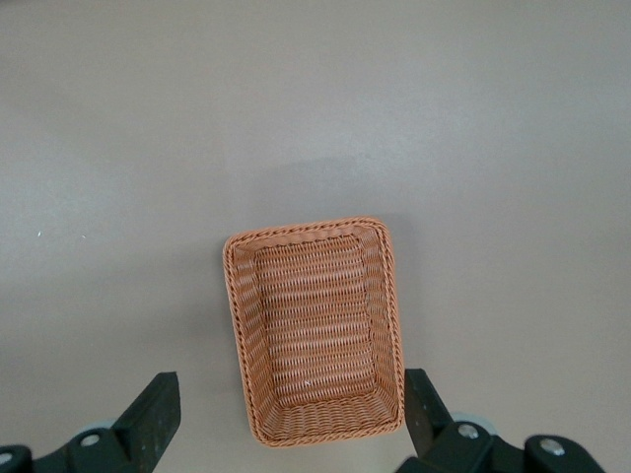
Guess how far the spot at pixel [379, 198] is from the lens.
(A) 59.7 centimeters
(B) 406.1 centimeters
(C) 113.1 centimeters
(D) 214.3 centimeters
(A)
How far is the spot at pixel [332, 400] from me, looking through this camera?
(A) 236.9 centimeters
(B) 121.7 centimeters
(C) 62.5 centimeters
(C)
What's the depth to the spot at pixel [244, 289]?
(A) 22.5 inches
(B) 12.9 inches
(A)
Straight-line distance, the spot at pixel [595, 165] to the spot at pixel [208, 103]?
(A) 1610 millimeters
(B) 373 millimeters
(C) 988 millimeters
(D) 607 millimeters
(D)
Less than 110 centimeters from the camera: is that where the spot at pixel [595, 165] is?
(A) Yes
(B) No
(A)
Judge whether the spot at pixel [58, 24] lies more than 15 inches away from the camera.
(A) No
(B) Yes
(B)
